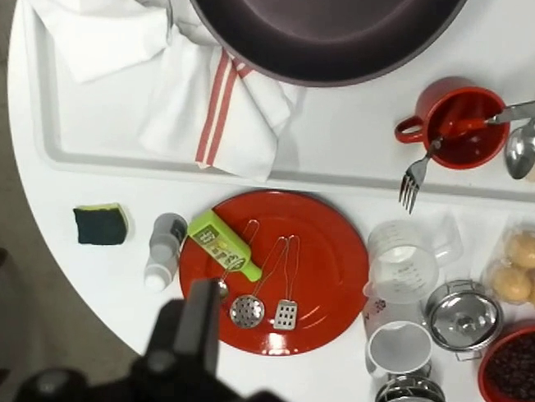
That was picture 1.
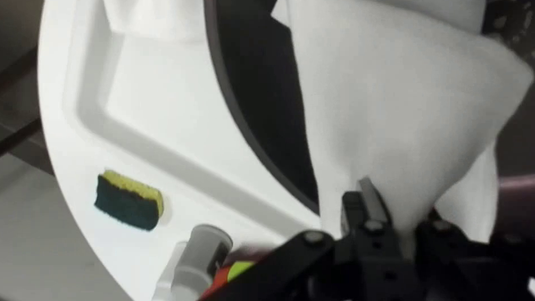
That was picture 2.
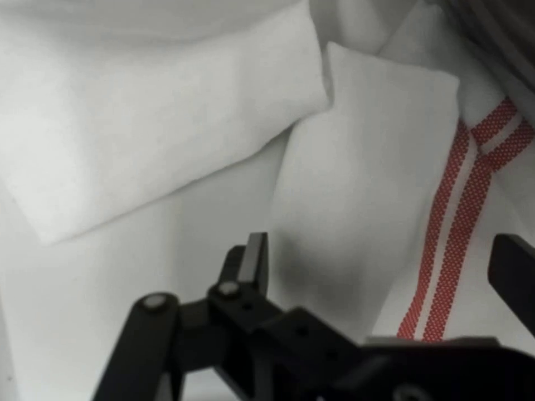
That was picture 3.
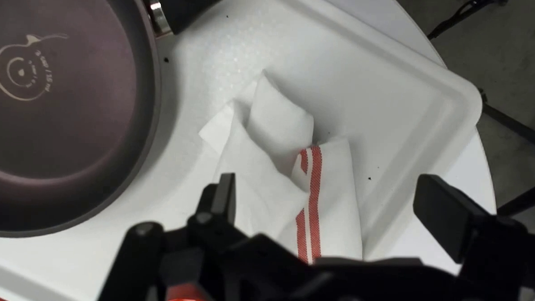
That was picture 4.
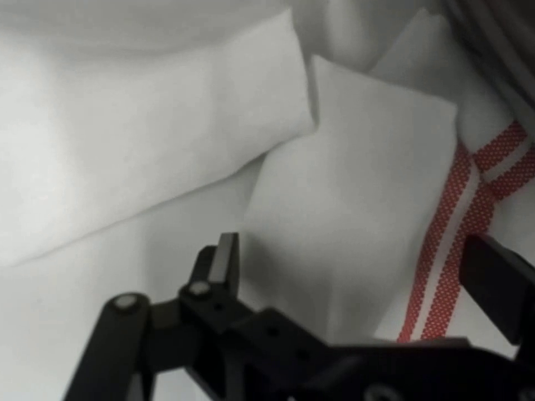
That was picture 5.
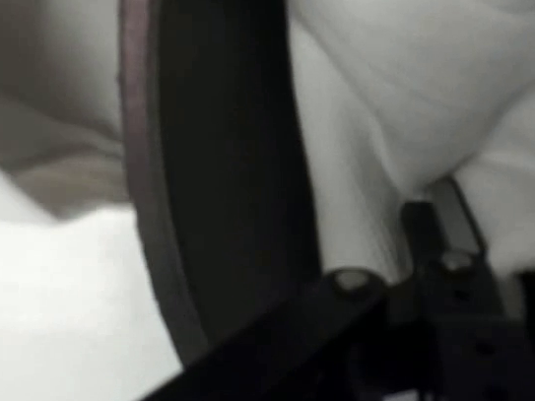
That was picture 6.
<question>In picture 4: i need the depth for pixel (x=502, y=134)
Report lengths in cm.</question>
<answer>115.0 cm.</answer>
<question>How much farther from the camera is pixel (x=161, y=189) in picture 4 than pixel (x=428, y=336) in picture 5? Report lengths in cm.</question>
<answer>20.0 cm.</answer>
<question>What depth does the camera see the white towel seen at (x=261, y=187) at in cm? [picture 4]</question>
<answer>27.9 cm.</answer>
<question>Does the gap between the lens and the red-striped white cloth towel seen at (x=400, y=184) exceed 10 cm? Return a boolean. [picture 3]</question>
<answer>True</answer>
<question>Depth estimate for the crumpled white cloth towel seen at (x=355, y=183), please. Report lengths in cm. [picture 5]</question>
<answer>14.3 cm.</answer>
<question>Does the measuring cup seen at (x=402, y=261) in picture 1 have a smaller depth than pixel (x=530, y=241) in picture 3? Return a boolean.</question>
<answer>False</answer>
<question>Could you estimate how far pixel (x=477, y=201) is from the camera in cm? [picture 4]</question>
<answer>36.7 cm.</answer>
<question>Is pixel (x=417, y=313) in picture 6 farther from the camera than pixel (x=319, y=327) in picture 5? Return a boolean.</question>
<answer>False</answer>
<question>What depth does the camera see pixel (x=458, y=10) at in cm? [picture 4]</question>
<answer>88.2 cm.</answer>
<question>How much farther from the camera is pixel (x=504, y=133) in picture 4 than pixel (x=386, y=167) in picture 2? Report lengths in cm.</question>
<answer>100.6 cm.</answer>
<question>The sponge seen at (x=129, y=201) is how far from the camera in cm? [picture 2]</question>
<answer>42.3 cm.</answer>
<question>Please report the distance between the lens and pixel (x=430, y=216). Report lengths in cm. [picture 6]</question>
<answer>14.9 cm.</answer>
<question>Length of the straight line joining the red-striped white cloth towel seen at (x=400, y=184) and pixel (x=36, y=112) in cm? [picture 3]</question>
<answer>14.5 cm.</answer>
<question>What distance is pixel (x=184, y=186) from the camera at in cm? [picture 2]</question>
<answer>36.8 cm.</answer>
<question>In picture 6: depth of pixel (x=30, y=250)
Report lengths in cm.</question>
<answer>19.7 cm.</answer>
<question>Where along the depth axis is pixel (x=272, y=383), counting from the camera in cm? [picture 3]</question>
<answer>9.6 cm.</answer>
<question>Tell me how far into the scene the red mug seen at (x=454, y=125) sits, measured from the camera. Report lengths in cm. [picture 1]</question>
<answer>66.4 cm.</answer>
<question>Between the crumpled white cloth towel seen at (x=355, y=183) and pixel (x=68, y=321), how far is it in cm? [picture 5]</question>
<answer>14.2 cm.</answer>
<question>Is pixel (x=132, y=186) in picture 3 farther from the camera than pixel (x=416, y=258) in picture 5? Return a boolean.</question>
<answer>True</answer>
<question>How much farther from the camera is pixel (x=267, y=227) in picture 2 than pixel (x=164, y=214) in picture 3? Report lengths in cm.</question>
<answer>17.8 cm.</answer>
